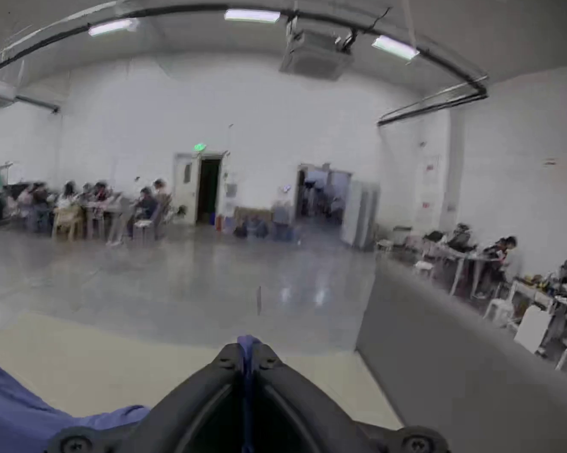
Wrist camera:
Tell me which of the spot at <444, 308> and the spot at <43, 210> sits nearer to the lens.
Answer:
spot at <444, 308>
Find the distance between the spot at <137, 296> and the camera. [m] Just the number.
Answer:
2.72
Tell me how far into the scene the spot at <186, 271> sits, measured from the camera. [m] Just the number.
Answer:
3.83
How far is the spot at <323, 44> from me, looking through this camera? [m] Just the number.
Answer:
3.16
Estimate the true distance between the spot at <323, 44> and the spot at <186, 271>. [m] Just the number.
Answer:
4.33
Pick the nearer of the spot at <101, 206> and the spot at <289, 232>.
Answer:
spot at <101, 206>
